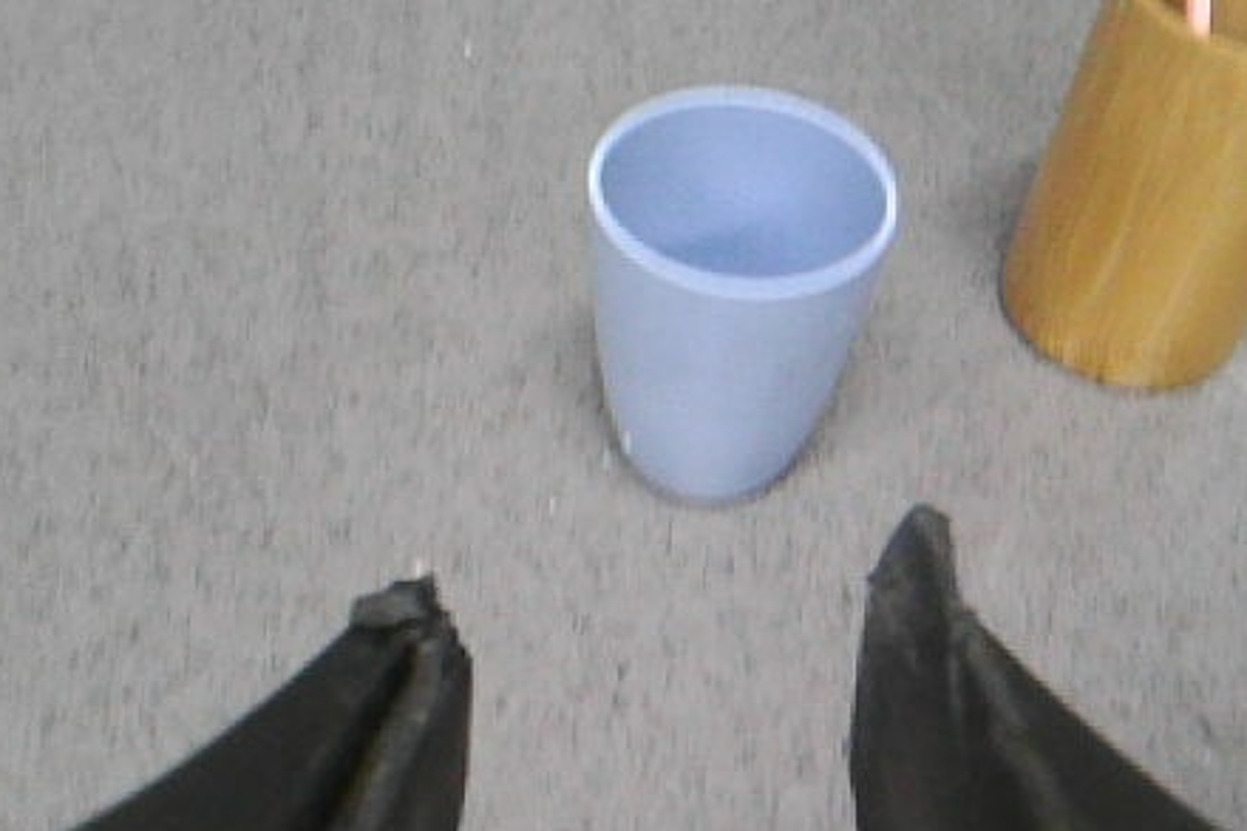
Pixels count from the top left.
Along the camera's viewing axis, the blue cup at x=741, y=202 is 39.7 cm out.
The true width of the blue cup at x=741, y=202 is 7.0 cm.
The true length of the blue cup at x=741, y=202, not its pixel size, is 11.5 cm.
